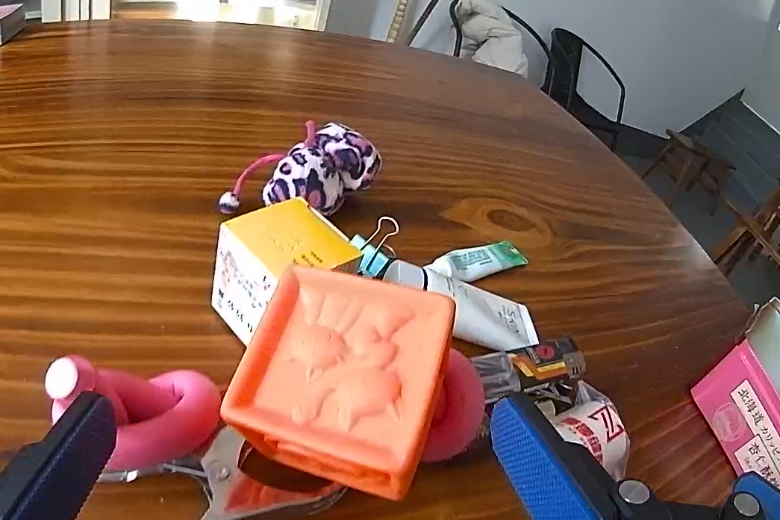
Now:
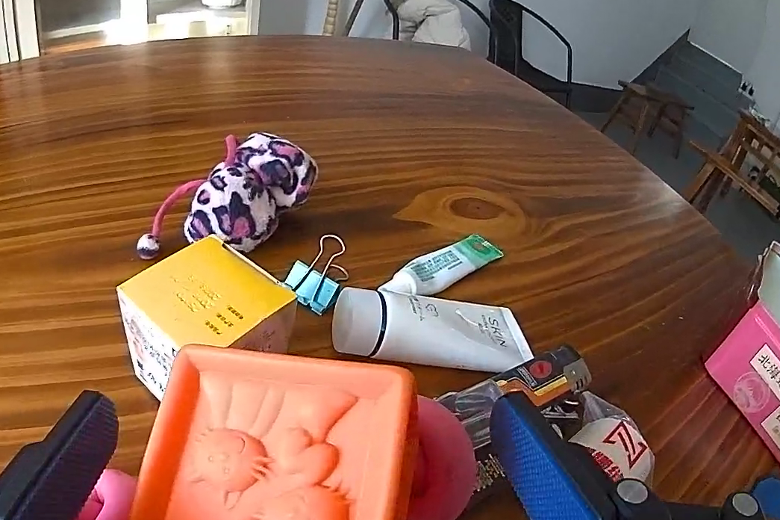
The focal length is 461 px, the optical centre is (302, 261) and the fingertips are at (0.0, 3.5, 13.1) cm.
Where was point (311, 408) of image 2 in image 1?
[382, 315]
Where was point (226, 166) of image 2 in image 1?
[306, 147]
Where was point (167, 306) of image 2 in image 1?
[263, 244]
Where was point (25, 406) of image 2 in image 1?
[106, 317]
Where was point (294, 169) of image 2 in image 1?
[363, 158]
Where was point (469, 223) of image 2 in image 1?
[503, 232]
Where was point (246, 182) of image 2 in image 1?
[323, 162]
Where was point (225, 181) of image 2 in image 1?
[305, 159]
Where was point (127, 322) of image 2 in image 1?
[221, 254]
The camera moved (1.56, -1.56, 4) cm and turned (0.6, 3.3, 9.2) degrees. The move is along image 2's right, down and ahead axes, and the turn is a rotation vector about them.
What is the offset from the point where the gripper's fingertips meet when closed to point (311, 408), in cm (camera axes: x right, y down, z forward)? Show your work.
In image 1: (382, 315)
Lens distortion: small
Corrected for the turn = (382, 315) rotated by (-0.6, -3.3, -9.2) degrees = (363, 308)
Disparity in y = 308 - 408 = -100 px
Pixels from centre = 308 - 261 = 47 px
Depth = (focal length · move down - pixels from centre · move ahead) / disparity = (461 · (-1.56) - 47 · 4) / (-100) = (-719.16 - 188) / (-100) = -907.16 / (-100) = 9.1 cm
Right of the camera = (x - centre x) · depth / focal length = (311 - 302) · 9.1 / 461 = 0.2 cm
Down from the camera = (y - centre y) · depth / focal length = (408 - 261) · 9.1 / 461 = 2.9 cm
From the fingertips = (right, down, depth) - fingertips = (0.2, 2.9, 9.1) - (0.0, 3.5, 13.1) = (0.2, -0.6, -4.0) cm
Between the fingers? maybe
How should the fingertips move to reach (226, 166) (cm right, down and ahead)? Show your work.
In image 1: (306, 147)
Lens distortion: small
Corrected for the turn = (306, 147) rotated by (-0.6, -3.3, -9.2) degrees = (262, 155)
Disparity in x = 262 - 226 = 36 px
Pixels from centre = 262 - 302 = -40 px
Depth = (focal length · move right - pixels from centre · move ahead) / disparity = (461 · 1.56 - (-40) · 4) / 36 = (719.16 - (-160)) / 36 = 879.16 / 36 = 24.4 cm
Right of the camera = (x - centre x) · depth / focal length = (226 - 302) · 24.4 / 461 = -4.0 cm
Down from the camera = (y - centre y) · depth / focal length = (166 - 261) · 24.4 / 461 = -5.0 cm
From the fingertips = (right, down, depth) - fingertips = (-4.0, -5.0, 24.4) - (0.0, 3.5, 13.1) = (-4.0, -8.5, 11.3) cm
Between the fingers? no
